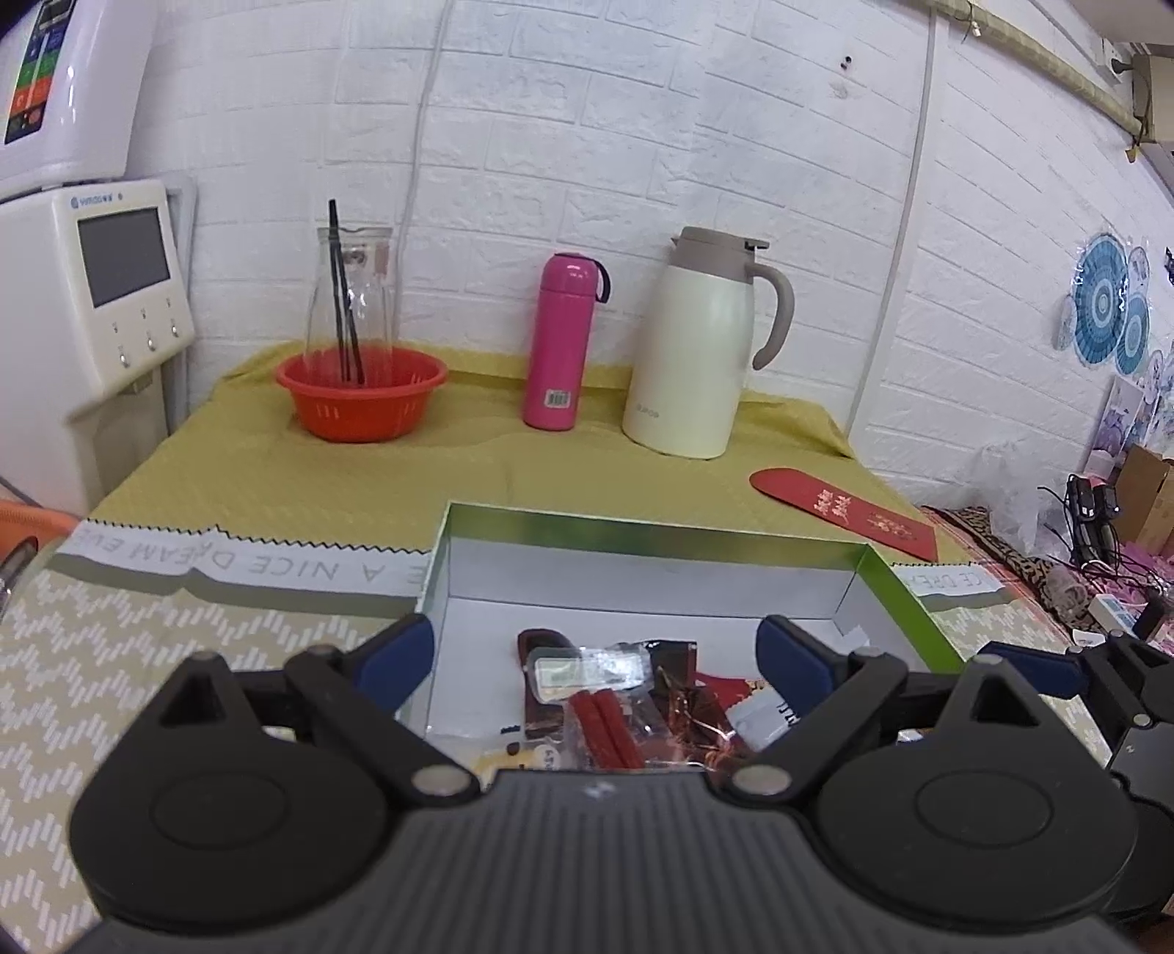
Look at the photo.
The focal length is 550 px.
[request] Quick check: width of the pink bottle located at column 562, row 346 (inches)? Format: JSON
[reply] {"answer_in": 2.5}
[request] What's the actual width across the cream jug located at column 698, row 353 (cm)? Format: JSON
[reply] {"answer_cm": 14.9}
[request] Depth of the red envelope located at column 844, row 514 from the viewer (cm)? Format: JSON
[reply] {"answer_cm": 55.8}
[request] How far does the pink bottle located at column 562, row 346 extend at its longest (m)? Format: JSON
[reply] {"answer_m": 0.203}
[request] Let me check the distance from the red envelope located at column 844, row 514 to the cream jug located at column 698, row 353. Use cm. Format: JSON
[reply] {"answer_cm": 24.0}
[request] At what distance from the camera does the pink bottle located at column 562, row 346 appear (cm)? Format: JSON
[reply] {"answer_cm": 58.9}
